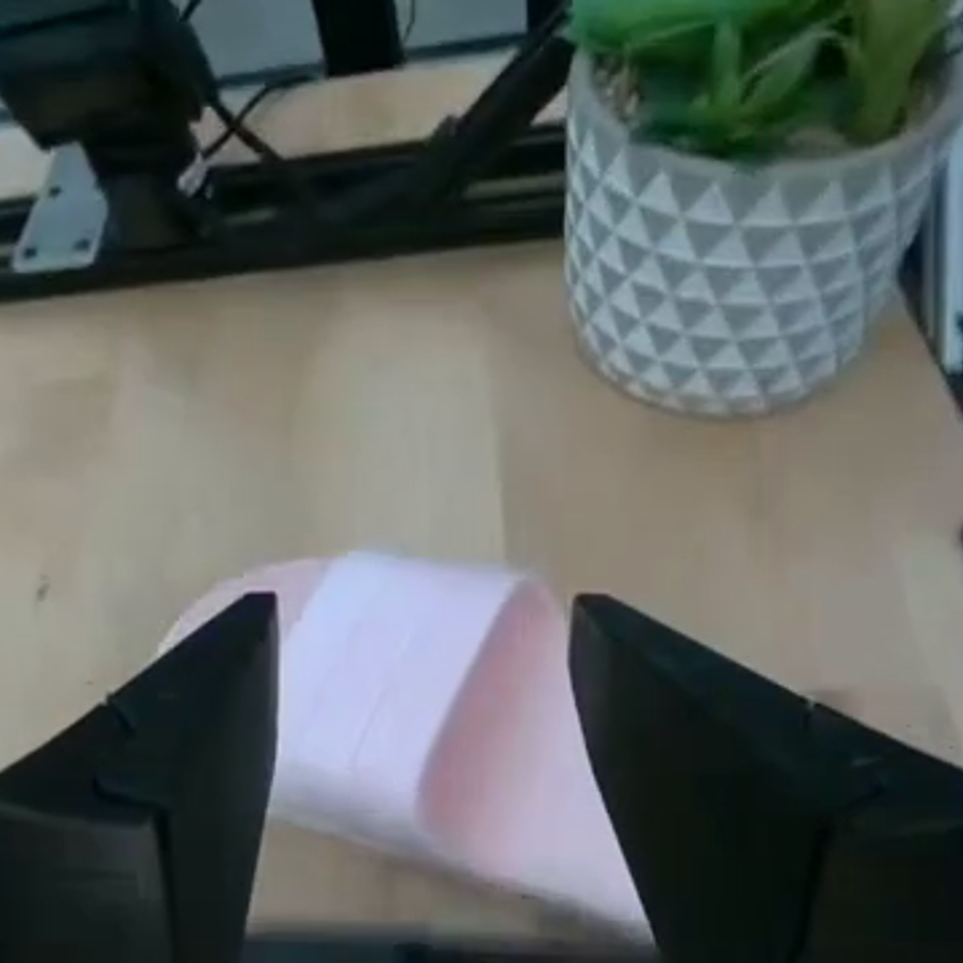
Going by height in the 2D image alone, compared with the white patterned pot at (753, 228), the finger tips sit lower.
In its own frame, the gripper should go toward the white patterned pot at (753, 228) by 121 mm right and 39 mm up.
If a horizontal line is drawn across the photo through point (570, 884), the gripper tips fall above it.
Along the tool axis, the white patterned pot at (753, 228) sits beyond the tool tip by 203 mm.
